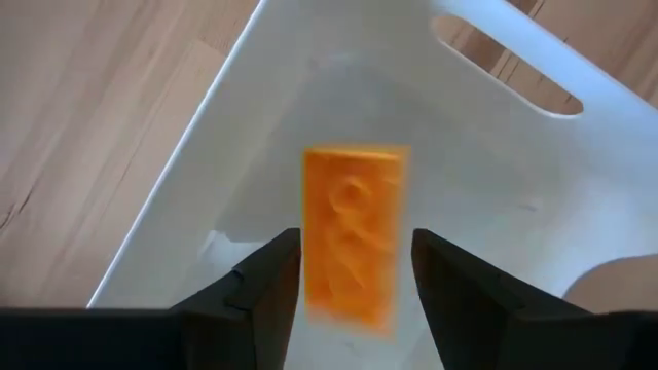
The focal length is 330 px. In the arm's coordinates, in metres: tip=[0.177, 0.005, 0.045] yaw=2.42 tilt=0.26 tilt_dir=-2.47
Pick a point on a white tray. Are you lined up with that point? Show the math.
White tray: at (533, 180)
Going straight down, the gripper lands at: (362, 246)
Gap right in the image ~ 0.097 m
Gap up in the image ~ 0.016 m
Image right, in the arm's axes = (cos(yaw), sin(yaw)) = (cos(2.42), sin(2.42)) = (-0.751, 0.661)
Image up, in the arm's axes = (-sin(yaw), cos(yaw)) = (-0.661, -0.751)
Move = gap right * image right + gap up * image up = 0.097 * (-0.751, 0.661) + 0.016 * (-0.661, -0.751) = (-0.083, 0.052) m
New position = tip + move = (0.177, 0.005) + (-0.083, 0.052) = (0.094, 0.057) m
Distance to move = sqrt((-0.083)**2 + 0.052**2) = 0.098 m
Lined up (within 0.02 m)? 0.098 >= 0.02, so no
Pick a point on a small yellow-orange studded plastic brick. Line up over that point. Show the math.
Small yellow-orange studded plastic brick: at (353, 175)
Going straight down, the gripper lands at: (362, 246)
Gap right in the image ~ -0.003 m
Gap up in the image ~ 0.024 m
Image right, in the arm's axes = (cos(yaw), sin(yaw)) = (cos(2.42), sin(2.42)) = (-0.751, 0.661)
Image up, in the arm's axes = (-sin(yaw), cos(yaw)) = (-0.661, -0.751)
Move = gap right * image right + gap up * image up = -0.003 * (-0.751, 0.661) + 0.024 * (-0.661, -0.751) = (-0.014, -0.020) m
New position = tip + move = (0.177, 0.005) + (-0.014, -0.020) = (0.163, -0.015) m
Distance to move = sqrt((-0.014)**2 + (-0.020)**2) = 0.024 m
Lined up already (within 0.02 m)? 0.024 >= 0.02, so no
